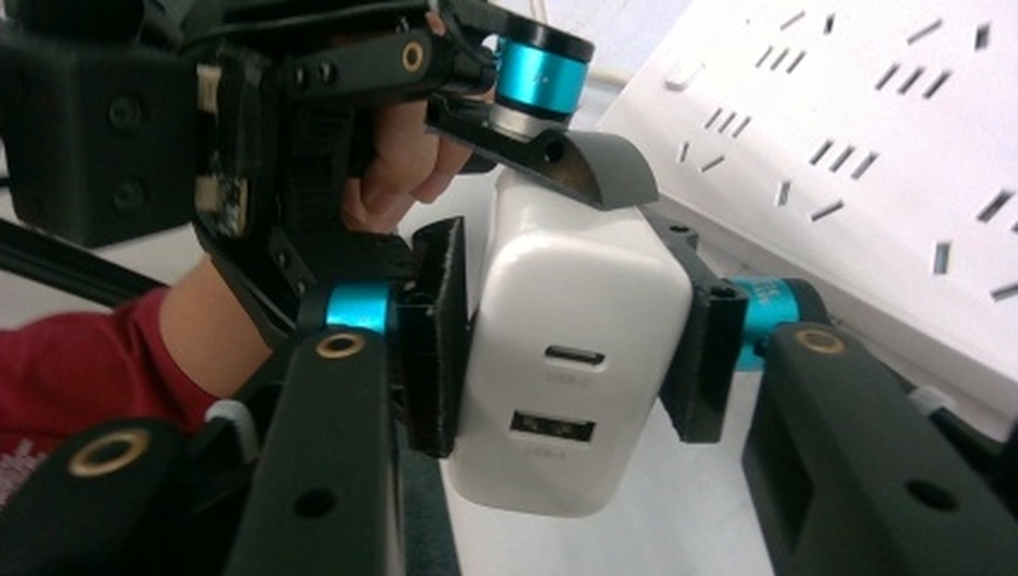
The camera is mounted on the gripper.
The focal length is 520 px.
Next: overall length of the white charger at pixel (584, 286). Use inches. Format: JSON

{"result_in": 2.3}

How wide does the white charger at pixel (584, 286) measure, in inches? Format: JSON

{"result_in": 1.3}

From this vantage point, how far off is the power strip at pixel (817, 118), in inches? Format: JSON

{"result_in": 5.8}

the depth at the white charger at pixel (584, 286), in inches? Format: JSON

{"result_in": 3.3}

